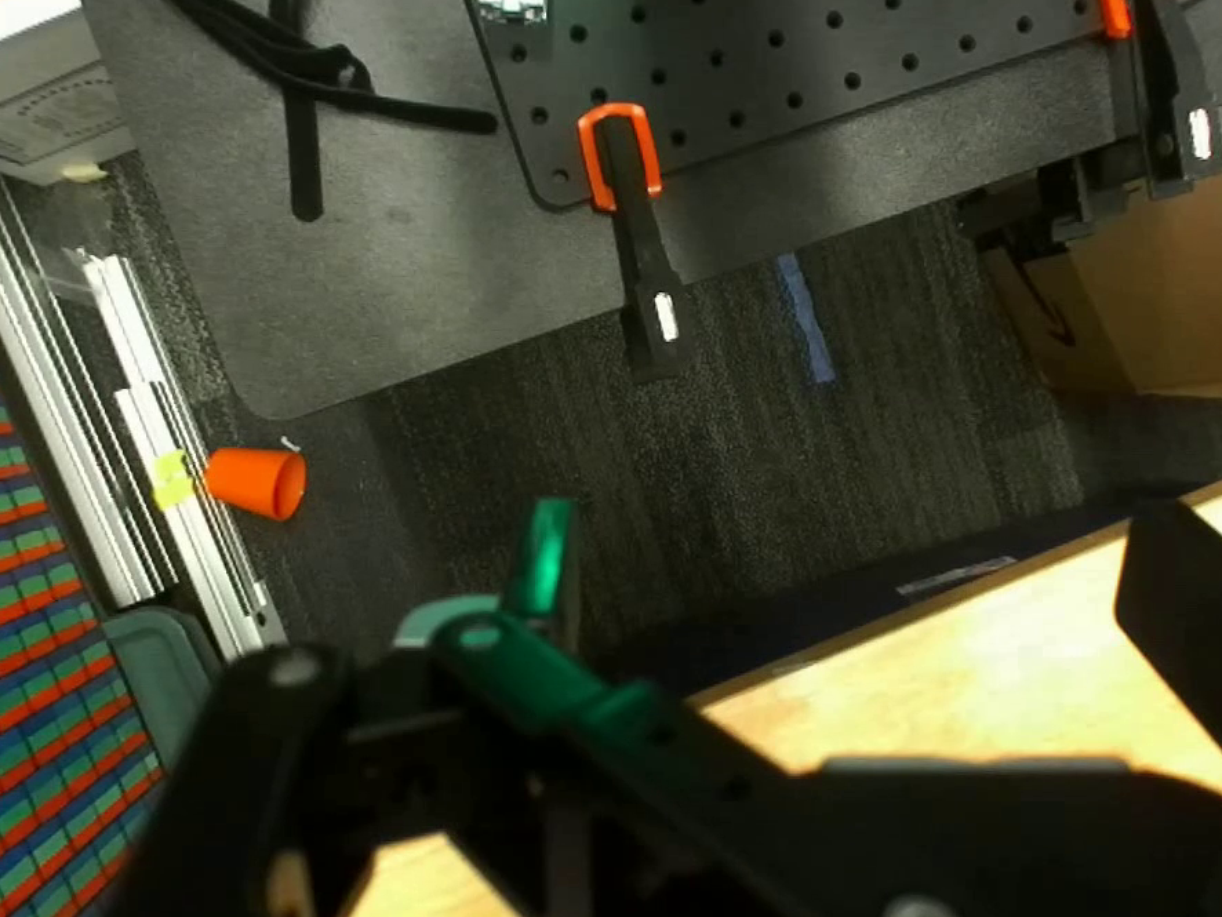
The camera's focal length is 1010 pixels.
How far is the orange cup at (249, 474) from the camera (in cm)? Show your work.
True span ≈ 10.7 cm
Endpoints: (210, 461), (303, 492)
Span in the image = √((303 - 210)² + (492 - 461)²) = 98 px
Depth = focal length × true span / span in the image = 1010 × 10.7 / 98 = 110.3 cm
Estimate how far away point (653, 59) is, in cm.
44.5
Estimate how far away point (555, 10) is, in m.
0.438
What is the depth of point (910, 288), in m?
1.311
